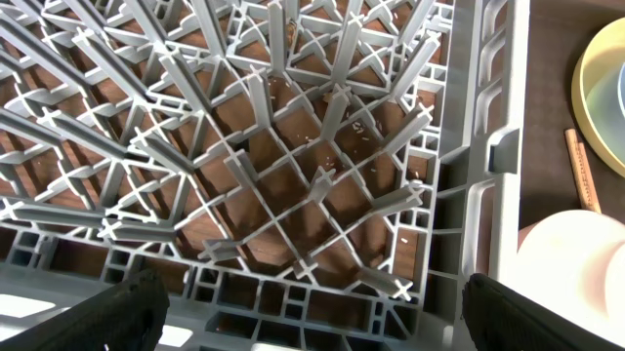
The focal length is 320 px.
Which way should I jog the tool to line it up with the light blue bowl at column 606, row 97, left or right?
right
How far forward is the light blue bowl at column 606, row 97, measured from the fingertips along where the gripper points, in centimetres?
21.3
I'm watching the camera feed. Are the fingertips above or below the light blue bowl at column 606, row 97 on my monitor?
below
